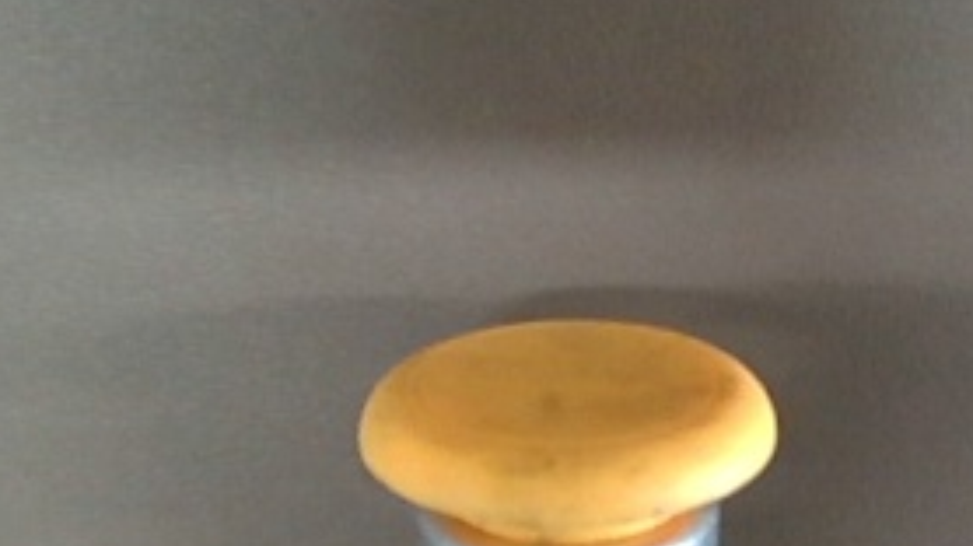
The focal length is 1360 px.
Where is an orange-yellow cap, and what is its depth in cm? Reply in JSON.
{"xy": [565, 439], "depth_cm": 12.4}
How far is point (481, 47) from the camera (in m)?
0.150
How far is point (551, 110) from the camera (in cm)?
15.3
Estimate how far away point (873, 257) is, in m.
0.159
